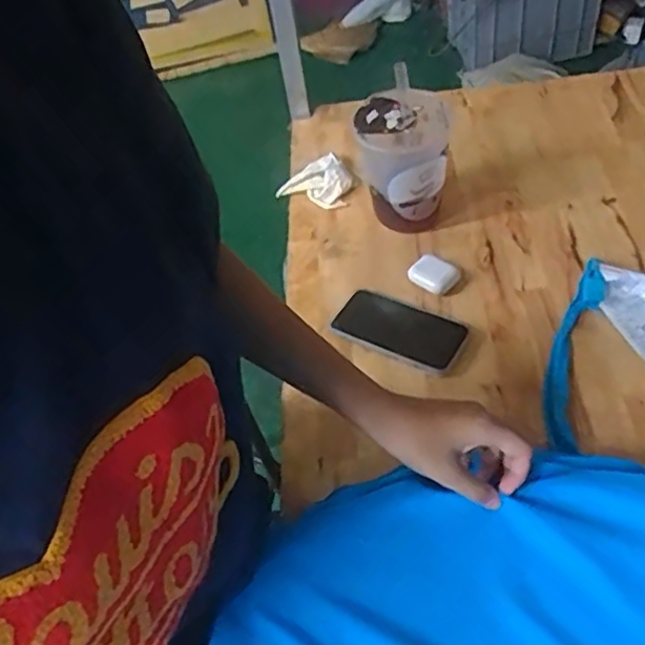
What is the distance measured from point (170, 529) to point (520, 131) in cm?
81.1

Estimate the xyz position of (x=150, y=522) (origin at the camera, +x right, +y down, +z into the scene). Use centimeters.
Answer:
(-8.0, 9.3, 31.8)

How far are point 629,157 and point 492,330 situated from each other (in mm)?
360

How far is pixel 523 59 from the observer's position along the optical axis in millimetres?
2461

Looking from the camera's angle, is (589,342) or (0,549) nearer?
(0,549)

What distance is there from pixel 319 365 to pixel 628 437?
329mm

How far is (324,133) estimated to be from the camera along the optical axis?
3.454ft

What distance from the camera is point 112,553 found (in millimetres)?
297

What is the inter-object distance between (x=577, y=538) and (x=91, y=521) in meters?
0.383

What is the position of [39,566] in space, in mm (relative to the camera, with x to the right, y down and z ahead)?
(-108, 93, 262)

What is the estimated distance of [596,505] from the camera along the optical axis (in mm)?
531

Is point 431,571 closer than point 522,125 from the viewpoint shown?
Yes

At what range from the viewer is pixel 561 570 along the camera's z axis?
51.1cm

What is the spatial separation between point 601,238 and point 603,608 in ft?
1.508

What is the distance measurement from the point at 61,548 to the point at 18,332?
9.2cm

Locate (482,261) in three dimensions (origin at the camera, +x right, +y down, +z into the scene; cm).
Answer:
(19.0, -7.3, 81.4)

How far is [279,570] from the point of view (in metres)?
0.546

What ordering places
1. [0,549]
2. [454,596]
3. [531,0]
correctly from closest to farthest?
[0,549] < [454,596] < [531,0]

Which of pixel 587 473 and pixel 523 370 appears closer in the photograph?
pixel 587 473

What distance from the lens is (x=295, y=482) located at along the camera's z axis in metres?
0.645

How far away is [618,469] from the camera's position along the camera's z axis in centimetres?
55.5

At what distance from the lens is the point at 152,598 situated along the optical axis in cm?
34.7

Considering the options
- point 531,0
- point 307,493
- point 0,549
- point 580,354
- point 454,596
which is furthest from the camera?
point 531,0
